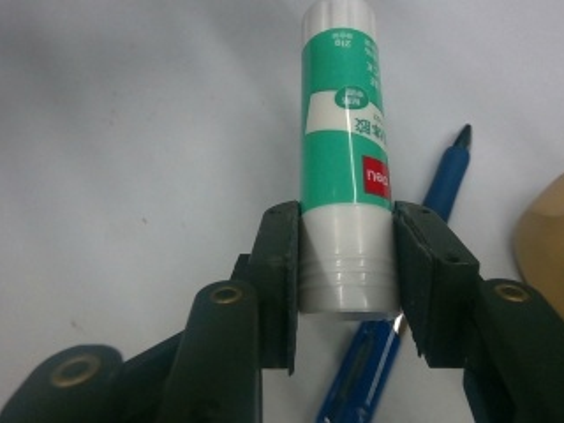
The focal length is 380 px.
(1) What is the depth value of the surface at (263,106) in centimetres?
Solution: 16.9
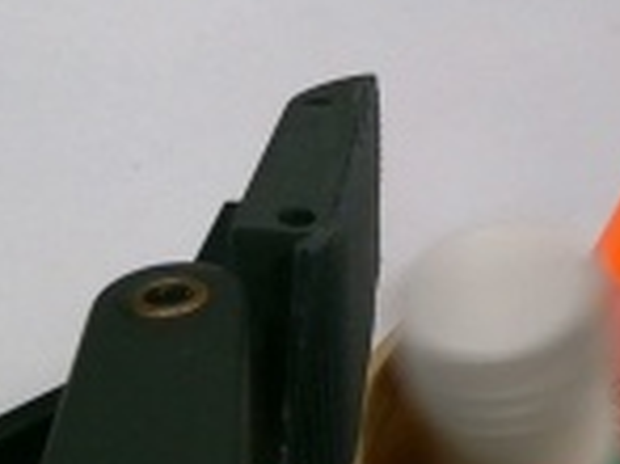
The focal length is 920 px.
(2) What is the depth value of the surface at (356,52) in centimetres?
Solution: 30.0
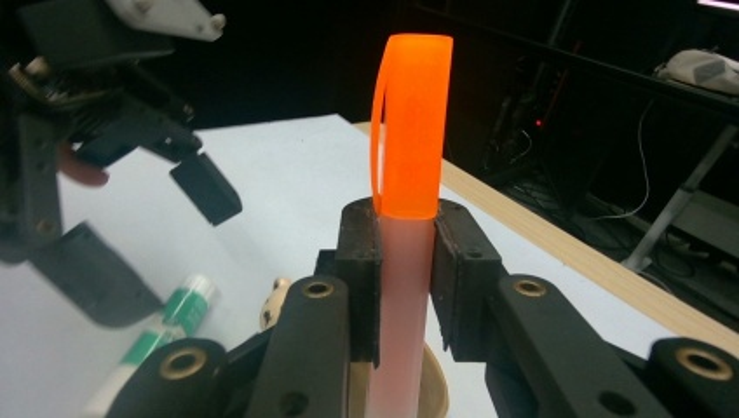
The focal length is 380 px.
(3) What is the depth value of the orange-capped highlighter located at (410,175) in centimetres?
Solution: 8.0
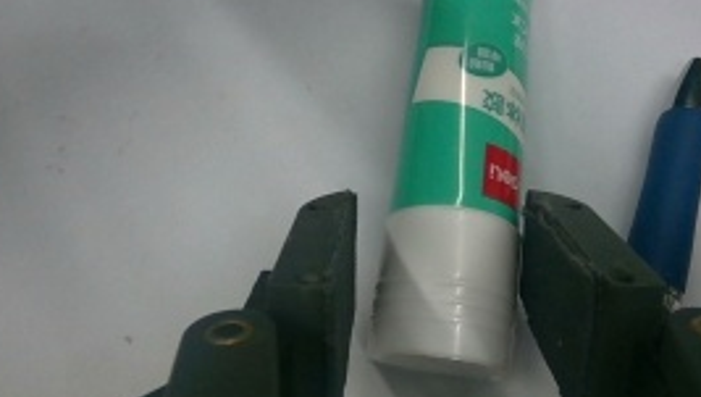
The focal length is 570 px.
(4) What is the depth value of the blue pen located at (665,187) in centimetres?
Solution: 10.7
